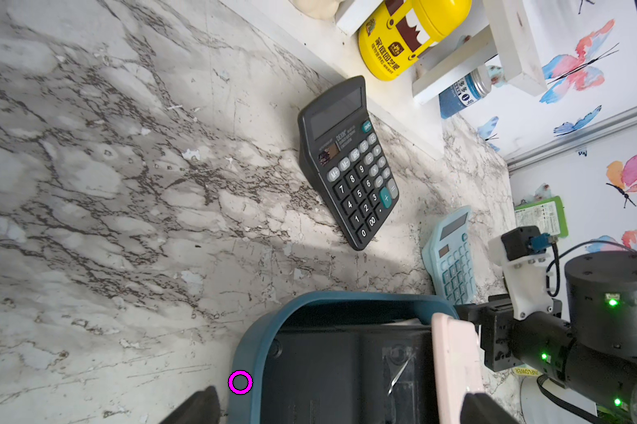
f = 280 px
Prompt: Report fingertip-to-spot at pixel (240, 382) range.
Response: 0.099 m

